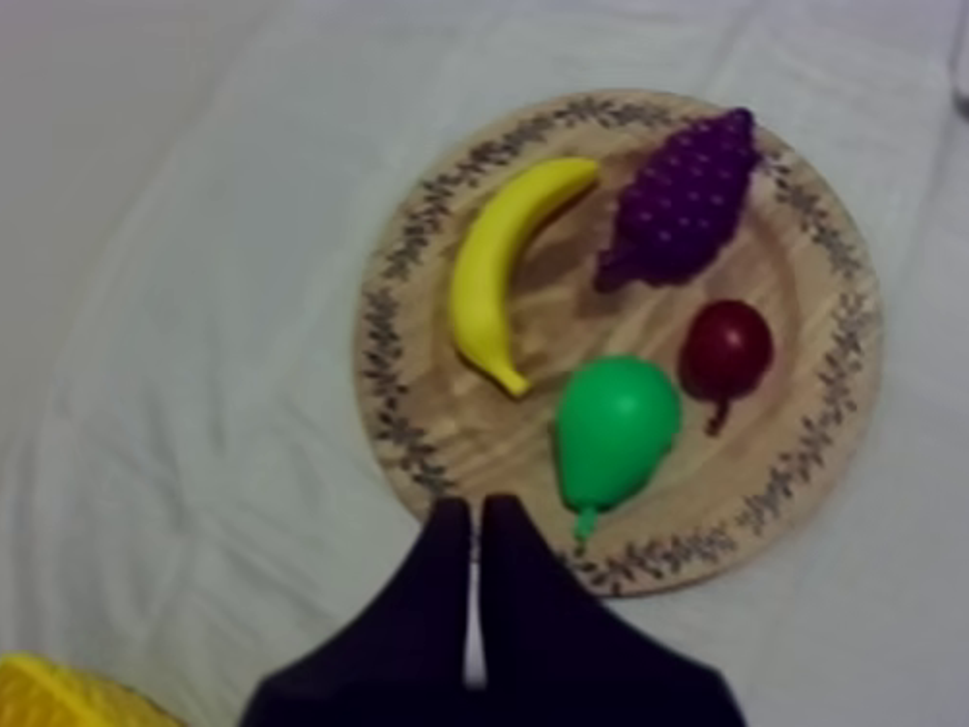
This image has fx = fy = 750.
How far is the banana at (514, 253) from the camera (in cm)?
47.8
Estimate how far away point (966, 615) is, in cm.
33.8
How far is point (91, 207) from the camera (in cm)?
55.4
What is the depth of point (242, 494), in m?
0.49
